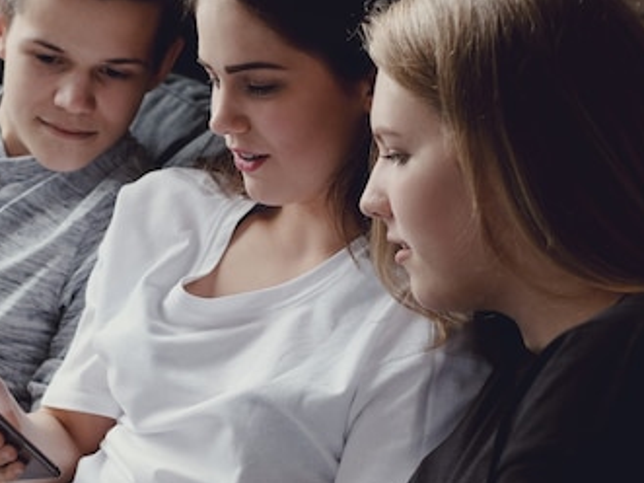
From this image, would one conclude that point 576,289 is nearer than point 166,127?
Yes

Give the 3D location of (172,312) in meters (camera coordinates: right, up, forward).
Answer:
(-0.14, -0.07, 1.47)

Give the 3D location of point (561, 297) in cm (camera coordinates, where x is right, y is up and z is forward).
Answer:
(19, -4, 121)

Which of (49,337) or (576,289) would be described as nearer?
(576,289)

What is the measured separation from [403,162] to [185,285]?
352mm

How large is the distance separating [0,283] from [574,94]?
811 mm

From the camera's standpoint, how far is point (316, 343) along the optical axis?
4.52ft

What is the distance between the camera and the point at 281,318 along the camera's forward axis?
4.64ft

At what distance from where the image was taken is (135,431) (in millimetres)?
1467

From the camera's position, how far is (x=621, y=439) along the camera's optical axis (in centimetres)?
107

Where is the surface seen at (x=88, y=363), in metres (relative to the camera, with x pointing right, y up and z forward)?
(-0.23, -0.12, 1.52)

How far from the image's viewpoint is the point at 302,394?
134cm

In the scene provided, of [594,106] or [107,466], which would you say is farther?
[107,466]

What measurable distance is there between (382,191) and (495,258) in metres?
0.11

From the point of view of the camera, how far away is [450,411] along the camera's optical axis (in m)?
1.33

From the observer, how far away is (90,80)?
1.68 metres

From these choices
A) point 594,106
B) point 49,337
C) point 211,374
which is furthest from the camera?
point 49,337

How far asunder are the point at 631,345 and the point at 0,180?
3.02 feet

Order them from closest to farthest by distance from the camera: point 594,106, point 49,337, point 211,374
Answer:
point 594,106 → point 211,374 → point 49,337

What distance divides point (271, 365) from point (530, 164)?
1.13ft

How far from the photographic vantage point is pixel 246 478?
1.35 m

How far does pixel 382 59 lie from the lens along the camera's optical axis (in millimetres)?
1258

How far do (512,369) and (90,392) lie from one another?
47 centimetres
